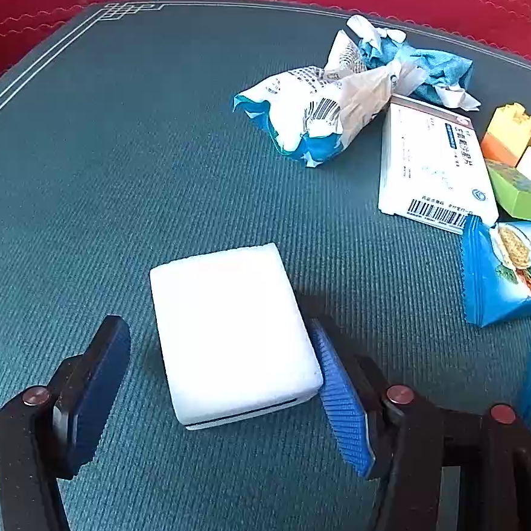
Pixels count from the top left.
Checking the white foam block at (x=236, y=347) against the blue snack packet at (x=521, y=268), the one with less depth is the white foam block.
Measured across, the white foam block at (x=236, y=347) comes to 0.042 metres.
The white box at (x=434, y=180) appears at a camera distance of 0.164 metres.
